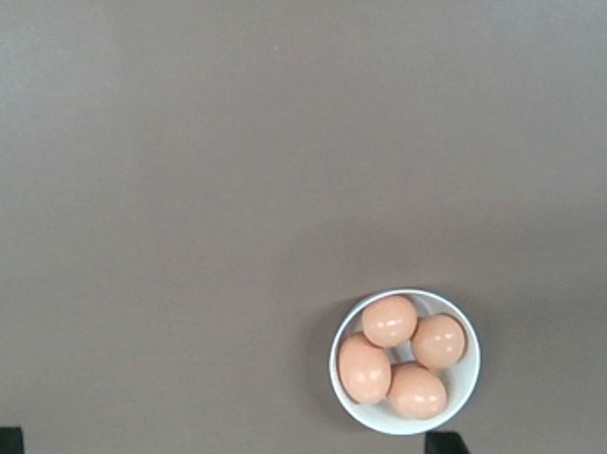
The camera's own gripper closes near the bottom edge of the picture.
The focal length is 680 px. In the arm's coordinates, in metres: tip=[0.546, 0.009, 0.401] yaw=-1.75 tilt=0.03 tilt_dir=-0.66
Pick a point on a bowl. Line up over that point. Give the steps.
Bowl: at (407, 358)
Going straight down, the gripper lands at: (251, 226)
Offset right in the picture ~ 0.126 m
Offset up in the picture ~ -0.109 m
Picture right, in the arm's axes = (cos(yaw), sin(yaw)) = (cos(-1.75), sin(-1.75)) = (-0.178, -0.984)
Picture up, in the arm's axes = (-sin(yaw), cos(yaw)) = (0.984, -0.178)
Move = offset right * picture right + offset up * picture up = 0.126 * (-0.178, -0.984) + (-0.109) * (0.984, -0.178) = (-0.130, -0.105) m
Goal = tip + move = (0.546, 0.009) + (-0.130, -0.105) = (0.416, -0.096) m
Length of the move = sqrt((-0.130)**2 + (-0.105)**2) = 0.167 m
Lined up before the move (within 0.02 m)? 0.167 >= 0.02, so no
